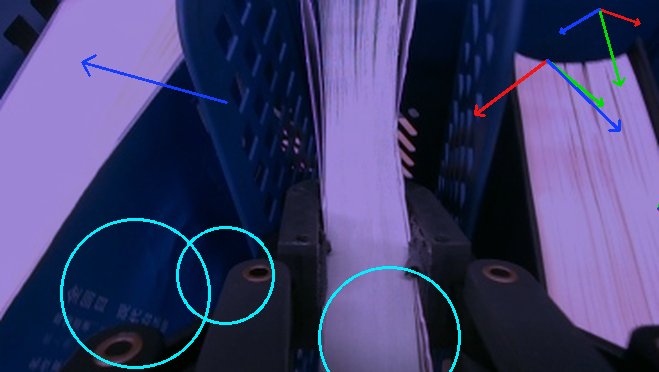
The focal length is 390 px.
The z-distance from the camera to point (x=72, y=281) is 11 cm.
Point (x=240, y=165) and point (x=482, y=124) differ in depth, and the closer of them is point (x=482, y=124).
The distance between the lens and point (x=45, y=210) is 10 cm.
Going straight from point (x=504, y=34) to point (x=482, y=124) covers 3 cm.
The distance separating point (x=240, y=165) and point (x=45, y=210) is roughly 6 cm.
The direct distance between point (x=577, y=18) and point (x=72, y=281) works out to 21 cm.
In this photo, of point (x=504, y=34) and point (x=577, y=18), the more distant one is point (x=577, y=18).
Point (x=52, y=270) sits 10 cm from the camera.
